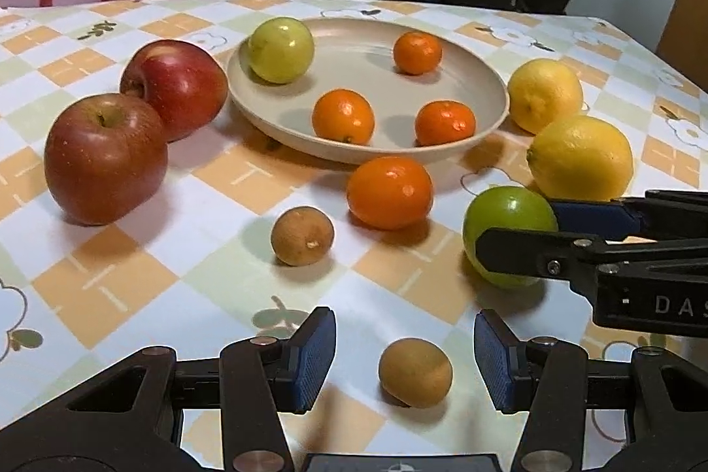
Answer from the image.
### How wide is the small brown fruit @ [416, 372], so I know how far to open the claw in millimeters?
About 28 mm

### The loose mandarin @ [389, 192] — how wide is it in reality in millimeters?
About 44 mm

### what's the real distance the checked tablecloth @ [20, 259] to the small brown fruit @ [416, 372]
Give it in millimeters.
About 200 mm

### What is the distance between the camera and the loose mandarin @ [389, 192] in millimeters?
About 237 mm

### Which is farther from the spot the photo was taken from, the pale green apple @ [280, 50] or the checked tablecloth @ [20, 259]?
The pale green apple

### which of the small brown fruit @ [416, 372] and the beige plate @ [478, 76] does the camera see from farther away
The beige plate

